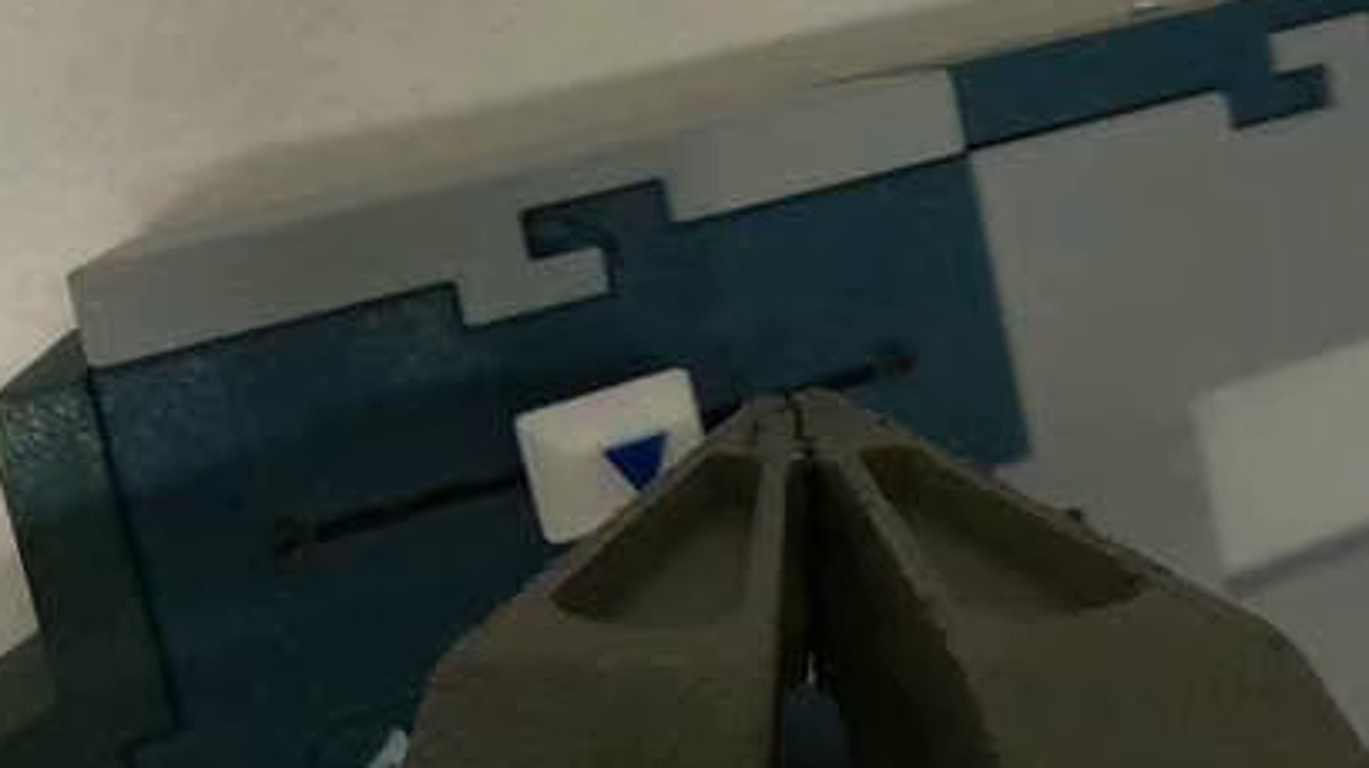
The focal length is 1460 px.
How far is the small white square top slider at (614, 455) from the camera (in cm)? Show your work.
Real size: about 1.9 cm
Opposite edges: (529, 482), (699, 429)
Size in pixels = sqrt((699 - 529)^2 + (482 - 429)^2) = 178 px
Distance from the camera = focal length * real size / size in pixels = 1460 * 1.9 / 178 = 15.6 cm
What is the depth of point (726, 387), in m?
0.16
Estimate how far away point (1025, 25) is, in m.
0.27
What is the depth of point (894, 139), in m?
0.17
